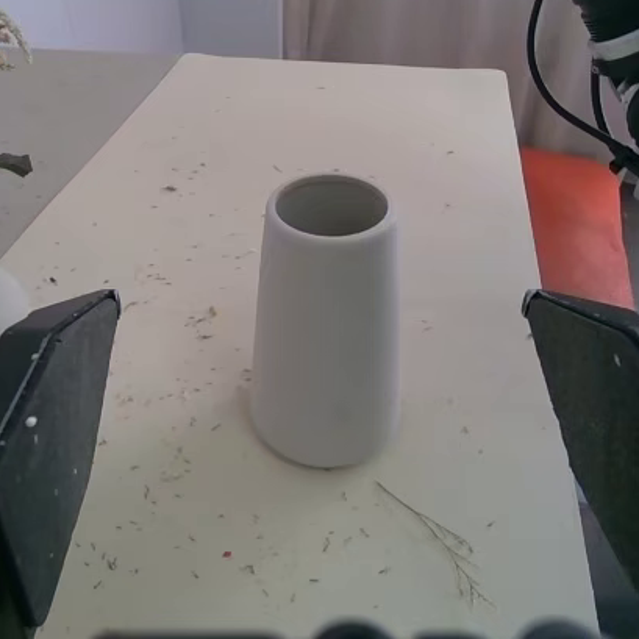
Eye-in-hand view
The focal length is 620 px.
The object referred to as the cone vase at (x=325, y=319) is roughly 144 millimeters long.
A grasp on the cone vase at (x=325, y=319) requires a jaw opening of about 63 millimeters.
